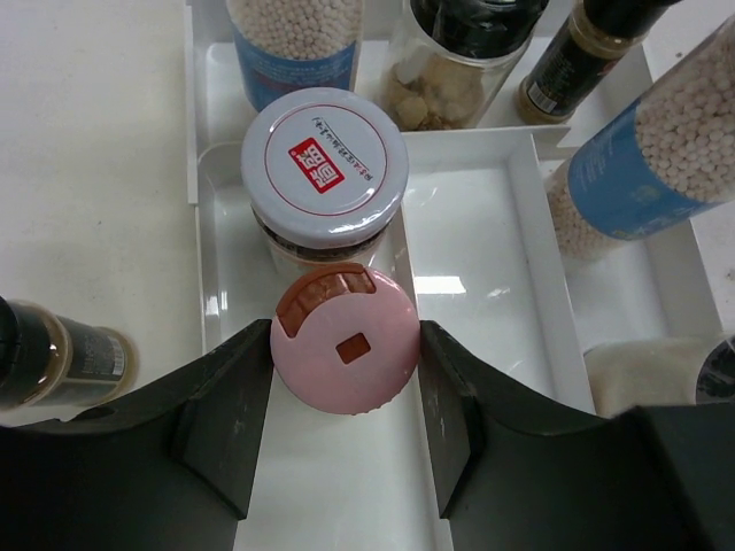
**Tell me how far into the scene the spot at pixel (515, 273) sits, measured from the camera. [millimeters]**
~263 millimeters

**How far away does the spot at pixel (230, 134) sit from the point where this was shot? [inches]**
~10.5 inches

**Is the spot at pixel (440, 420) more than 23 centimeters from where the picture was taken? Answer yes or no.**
No

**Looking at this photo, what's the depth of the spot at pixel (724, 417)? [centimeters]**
~3.2 centimeters

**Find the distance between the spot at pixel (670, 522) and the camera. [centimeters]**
~3.1 centimeters

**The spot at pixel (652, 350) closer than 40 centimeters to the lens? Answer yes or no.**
Yes

